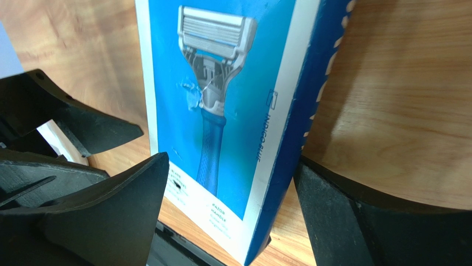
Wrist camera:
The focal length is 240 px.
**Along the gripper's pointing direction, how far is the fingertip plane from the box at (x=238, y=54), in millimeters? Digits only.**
15

